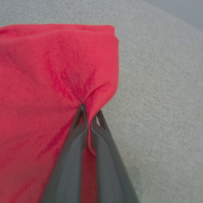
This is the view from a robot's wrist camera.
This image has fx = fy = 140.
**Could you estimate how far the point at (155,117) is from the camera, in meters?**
Close to 0.170 m.

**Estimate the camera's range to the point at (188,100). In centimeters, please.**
Approximately 18.9 cm.

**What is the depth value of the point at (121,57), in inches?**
That's 7.2 in.

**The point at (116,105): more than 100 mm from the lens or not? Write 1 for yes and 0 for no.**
1

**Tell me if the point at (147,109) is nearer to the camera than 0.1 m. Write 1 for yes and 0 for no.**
0

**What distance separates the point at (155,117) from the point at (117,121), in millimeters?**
Around 49 mm, point to point.

